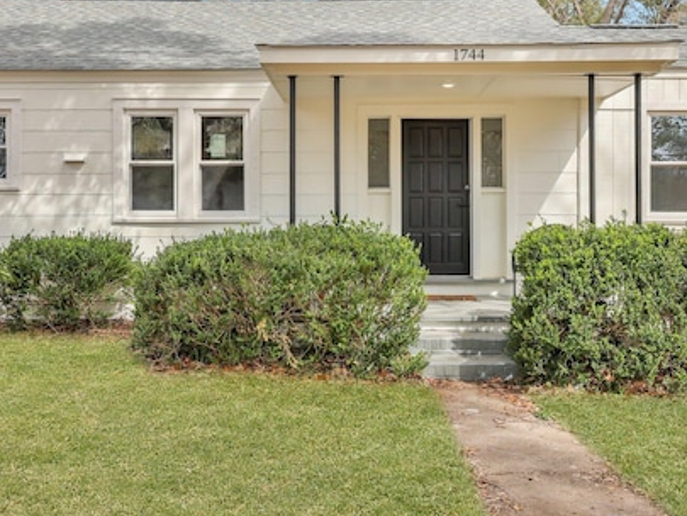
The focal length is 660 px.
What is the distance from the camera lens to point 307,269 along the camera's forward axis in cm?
553

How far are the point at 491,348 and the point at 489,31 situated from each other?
4.37 meters

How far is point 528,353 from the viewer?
5.45m

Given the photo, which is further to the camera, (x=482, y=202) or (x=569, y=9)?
(x=569, y=9)

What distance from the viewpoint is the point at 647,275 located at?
5366 mm

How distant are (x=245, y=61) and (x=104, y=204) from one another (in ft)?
8.62

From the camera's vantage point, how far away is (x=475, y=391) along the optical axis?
5604mm

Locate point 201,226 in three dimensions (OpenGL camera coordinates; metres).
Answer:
(-1.86, 0.41, -8.58)

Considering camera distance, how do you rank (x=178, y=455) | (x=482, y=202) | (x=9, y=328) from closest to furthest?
(x=178, y=455) < (x=9, y=328) < (x=482, y=202)

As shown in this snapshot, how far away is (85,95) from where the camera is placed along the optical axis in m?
8.48

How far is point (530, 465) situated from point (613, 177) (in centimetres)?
577

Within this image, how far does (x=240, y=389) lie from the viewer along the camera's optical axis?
17.1ft

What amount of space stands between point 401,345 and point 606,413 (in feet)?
5.38

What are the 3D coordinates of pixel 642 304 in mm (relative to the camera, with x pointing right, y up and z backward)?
(2329, -358, -5270)

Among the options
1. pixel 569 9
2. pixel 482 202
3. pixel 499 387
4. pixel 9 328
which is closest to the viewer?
pixel 499 387

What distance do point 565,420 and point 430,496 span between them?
175cm

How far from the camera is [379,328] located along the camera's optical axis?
5.60 metres

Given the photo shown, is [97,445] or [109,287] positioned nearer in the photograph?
[97,445]

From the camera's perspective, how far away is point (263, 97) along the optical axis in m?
8.50

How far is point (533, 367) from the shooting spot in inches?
215

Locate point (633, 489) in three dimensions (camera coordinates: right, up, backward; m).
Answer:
(1.53, -1.22, -3.61)

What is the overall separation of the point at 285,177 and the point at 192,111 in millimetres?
1499
